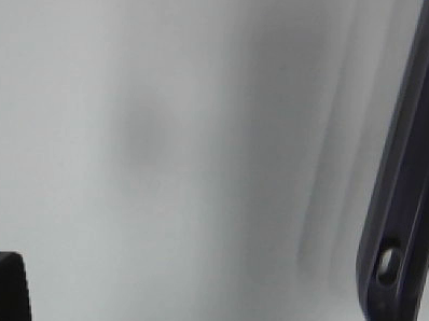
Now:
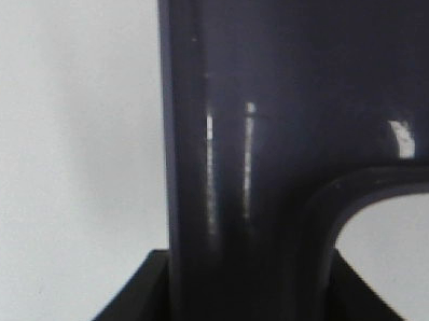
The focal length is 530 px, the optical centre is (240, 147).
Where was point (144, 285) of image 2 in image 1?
on the gripper
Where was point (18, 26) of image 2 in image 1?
out of view
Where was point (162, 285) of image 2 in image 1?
on the gripper
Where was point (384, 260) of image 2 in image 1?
out of view
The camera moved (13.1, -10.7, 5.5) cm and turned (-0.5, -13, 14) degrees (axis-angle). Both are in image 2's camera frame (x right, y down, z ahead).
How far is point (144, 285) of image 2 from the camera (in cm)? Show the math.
Match in image 1: it moves with the camera, so can't triangulate
Estimated depth ≈ 9.8 cm
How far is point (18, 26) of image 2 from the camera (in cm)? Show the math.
Match in image 1: out of view, so can't triangulate
Estimated depth ≈ 16.9 cm
